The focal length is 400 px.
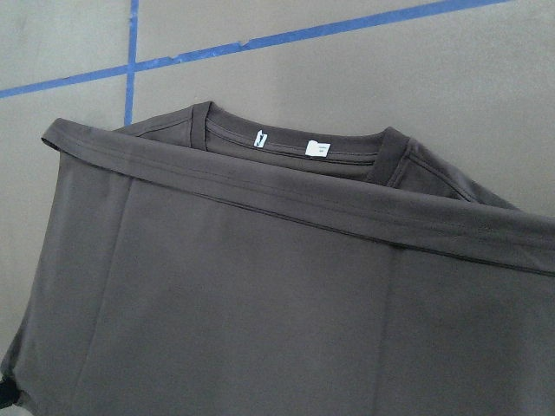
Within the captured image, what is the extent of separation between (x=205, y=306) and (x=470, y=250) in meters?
0.222

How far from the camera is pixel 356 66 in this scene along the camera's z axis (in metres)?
0.337

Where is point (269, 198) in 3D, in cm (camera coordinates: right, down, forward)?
(-0.8, -0.7, 34.4)

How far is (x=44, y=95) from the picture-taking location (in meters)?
0.472

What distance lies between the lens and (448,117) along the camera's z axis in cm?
30.5

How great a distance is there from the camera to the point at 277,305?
336 millimetres

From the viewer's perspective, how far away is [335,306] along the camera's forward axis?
0.319 m

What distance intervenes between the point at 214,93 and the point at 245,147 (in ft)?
0.224

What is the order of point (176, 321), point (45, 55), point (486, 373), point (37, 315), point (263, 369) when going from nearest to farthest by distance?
point (486, 373)
point (263, 369)
point (176, 321)
point (37, 315)
point (45, 55)

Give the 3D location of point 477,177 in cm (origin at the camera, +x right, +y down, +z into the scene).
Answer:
(14.5, -2.2, 29.3)

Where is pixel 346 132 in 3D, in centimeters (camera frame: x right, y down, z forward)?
(5.6, -6.2, 33.3)

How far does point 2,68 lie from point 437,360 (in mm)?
590

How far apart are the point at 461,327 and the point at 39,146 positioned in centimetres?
47.2

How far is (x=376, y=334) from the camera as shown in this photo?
0.305 meters

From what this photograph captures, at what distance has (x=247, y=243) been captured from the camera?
35.1 centimetres

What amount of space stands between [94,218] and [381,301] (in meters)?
0.298

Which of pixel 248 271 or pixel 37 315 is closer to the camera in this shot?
pixel 248 271

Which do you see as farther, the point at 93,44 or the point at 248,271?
the point at 93,44

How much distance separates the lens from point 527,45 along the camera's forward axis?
291 millimetres

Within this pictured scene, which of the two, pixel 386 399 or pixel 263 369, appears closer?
pixel 386 399

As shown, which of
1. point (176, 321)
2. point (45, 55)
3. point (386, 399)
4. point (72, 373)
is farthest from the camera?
point (45, 55)

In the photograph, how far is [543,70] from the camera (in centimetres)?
28.5

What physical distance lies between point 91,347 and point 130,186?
0.539 ft
